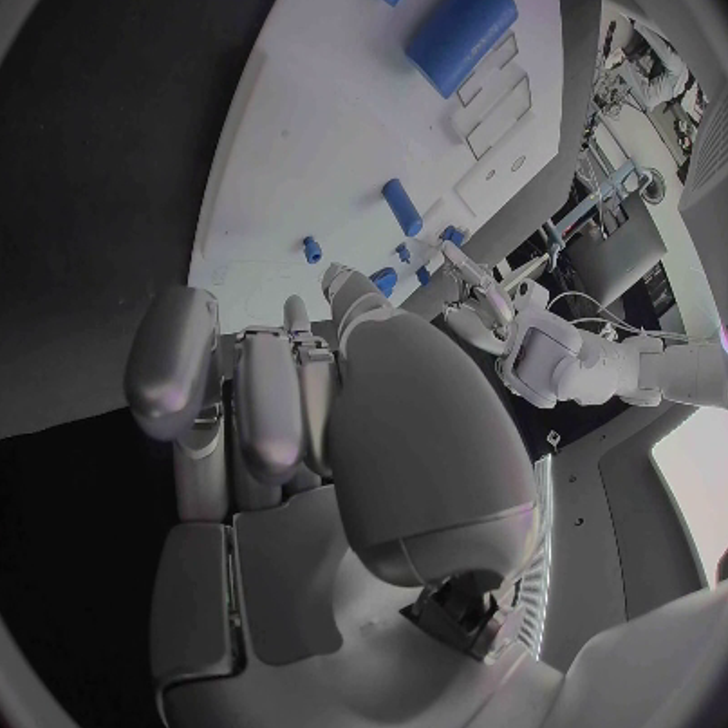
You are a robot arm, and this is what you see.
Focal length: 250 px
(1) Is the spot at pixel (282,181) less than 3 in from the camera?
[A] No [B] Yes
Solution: A
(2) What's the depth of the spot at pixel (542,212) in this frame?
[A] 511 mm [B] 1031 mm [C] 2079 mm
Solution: A
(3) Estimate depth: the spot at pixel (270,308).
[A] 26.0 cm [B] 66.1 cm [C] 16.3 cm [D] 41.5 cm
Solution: A
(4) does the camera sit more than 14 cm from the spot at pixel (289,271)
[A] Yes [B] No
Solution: A
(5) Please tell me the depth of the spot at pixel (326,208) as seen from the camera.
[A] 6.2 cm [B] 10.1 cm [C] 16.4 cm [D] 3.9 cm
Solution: C
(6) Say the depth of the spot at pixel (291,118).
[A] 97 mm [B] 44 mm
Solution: A
